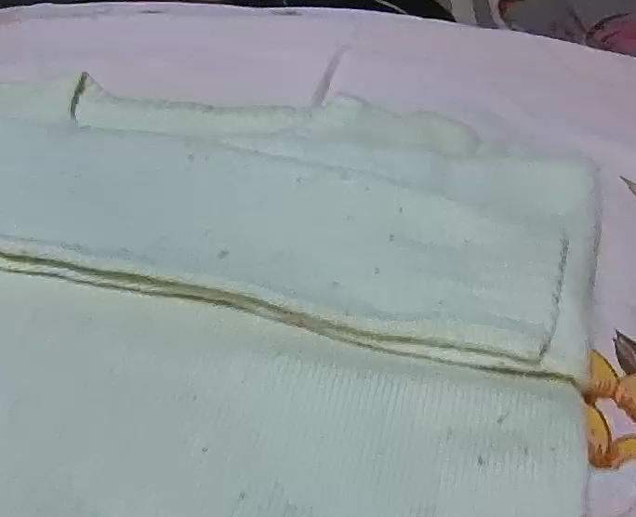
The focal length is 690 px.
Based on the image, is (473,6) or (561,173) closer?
(561,173)

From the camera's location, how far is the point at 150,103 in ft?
1.22

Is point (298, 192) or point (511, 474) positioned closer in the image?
point (511, 474)

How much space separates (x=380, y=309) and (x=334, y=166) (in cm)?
9.8

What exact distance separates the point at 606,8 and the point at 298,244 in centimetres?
134.2

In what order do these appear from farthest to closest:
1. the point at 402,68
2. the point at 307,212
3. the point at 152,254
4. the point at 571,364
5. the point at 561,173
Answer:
the point at 402,68, the point at 561,173, the point at 307,212, the point at 152,254, the point at 571,364

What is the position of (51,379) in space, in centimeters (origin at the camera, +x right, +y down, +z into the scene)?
(-8.2, 3.6, 20.1)

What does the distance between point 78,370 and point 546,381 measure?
14.8cm

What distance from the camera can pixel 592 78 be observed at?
461 mm

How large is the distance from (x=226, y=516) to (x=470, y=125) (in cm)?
26.9

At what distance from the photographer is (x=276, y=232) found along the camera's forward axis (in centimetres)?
26.5

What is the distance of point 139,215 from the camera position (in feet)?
0.89

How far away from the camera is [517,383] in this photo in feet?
0.69

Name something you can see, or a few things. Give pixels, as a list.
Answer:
- folded band (207, 220)

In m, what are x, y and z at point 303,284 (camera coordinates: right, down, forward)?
(-0.005, 0.009, 0.241)

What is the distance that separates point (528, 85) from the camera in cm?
43.6

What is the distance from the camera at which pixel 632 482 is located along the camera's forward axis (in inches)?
7.44

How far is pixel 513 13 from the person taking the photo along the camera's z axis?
1653 millimetres
